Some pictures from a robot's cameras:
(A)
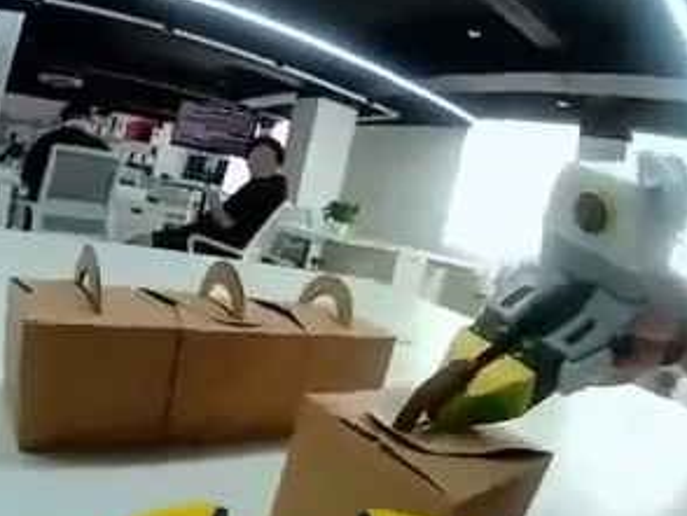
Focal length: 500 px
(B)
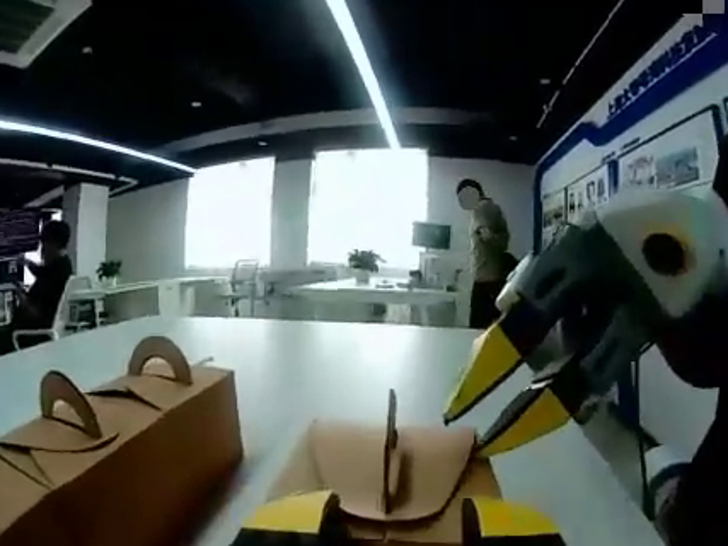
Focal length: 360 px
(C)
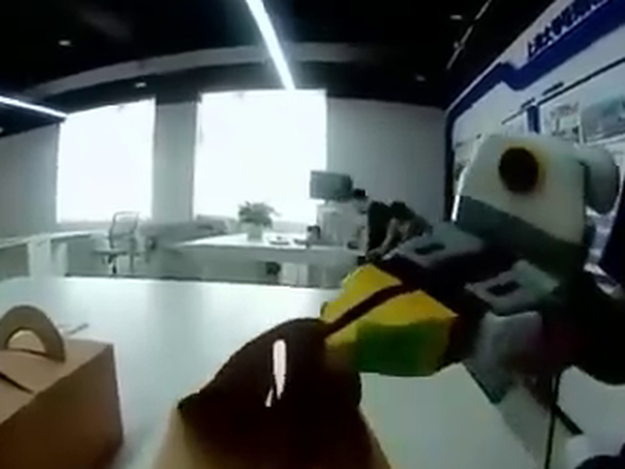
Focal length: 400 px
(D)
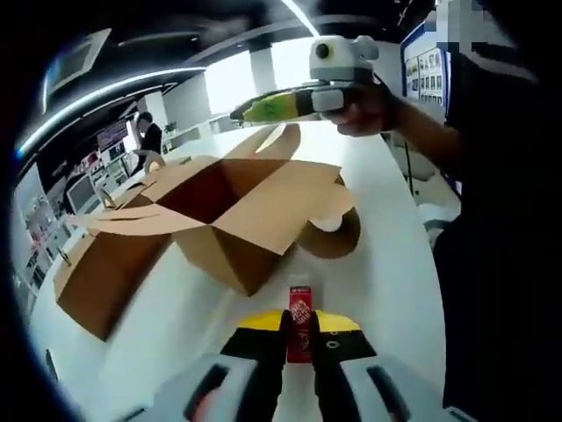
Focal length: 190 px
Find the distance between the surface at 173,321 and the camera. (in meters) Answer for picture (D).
0.13
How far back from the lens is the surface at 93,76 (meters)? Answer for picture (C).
3.84
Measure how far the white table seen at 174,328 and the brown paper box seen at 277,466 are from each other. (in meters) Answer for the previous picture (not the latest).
0.49
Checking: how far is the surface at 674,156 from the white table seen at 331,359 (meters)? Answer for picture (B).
2.20
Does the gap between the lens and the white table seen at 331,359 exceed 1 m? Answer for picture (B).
no
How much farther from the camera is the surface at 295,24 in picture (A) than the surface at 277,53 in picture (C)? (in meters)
0.63
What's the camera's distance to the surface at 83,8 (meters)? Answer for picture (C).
2.54
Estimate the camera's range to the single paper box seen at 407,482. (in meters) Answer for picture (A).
0.18
